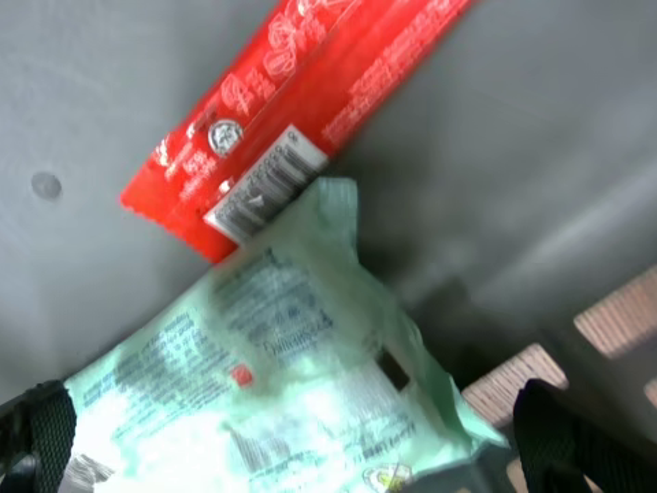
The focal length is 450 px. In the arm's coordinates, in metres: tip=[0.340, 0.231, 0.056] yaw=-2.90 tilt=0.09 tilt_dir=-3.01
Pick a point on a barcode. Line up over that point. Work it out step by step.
Barcode: pixel (288, 166)
Where the gripper would land: (288, 363)
Offset right in the picture: about 0.000 m
Offset up in the picture: about 0.042 m
Picture right, in the arm's axes = (cos(yaw), sin(yaw)) = (cos(-2.90), sin(-2.90)) = (-0.971, -0.239)
Picture up, in the arm's axes = (-sin(yaw), cos(yaw)) = (0.239, -0.971)
Move = offset right * picture right + offset up * picture up = 0.000 * (-0.971, -0.239) + 0.042 * (0.239, -0.971) = (0.010, -0.041) m
New position = tip + move = (0.340, 0.231) + (0.010, -0.041) = (0.350, 0.190) m
Length of the move = sqrt(0.010^2 + (-0.041)^2) = 0.042 m
Lined up already (within 0.02 m)? 0.042 >= 0.02, so no
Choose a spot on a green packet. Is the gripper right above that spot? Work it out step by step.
Green packet: pixel (278, 390)
Where the gripper would land: (288, 363)
Offset right in the picture: about -0.003 m
Offset up in the picture: about -0.008 m
Picture right, in the arm's axes = (cos(yaw), sin(yaw)) = (cos(-2.90), sin(-2.90)) = (-0.971, -0.239)
Picture up, in the arm's axes = (-sin(yaw), cos(yaw)) = (0.239, -0.971)
Move = offset right * picture right + offset up * picture up = -0.003 * (-0.971, -0.239) + (-0.008) * (0.239, -0.971) = (0.001, 0.008) m
New position = tip + move = (0.340, 0.231) + (0.001, 0.008) = (0.341, 0.239) m
Length of the move = sqrt(0.001^2 + 0.008^2) = 0.008 m
Lined up (within 0.02 m)? 0.008 < 0.02, so yes
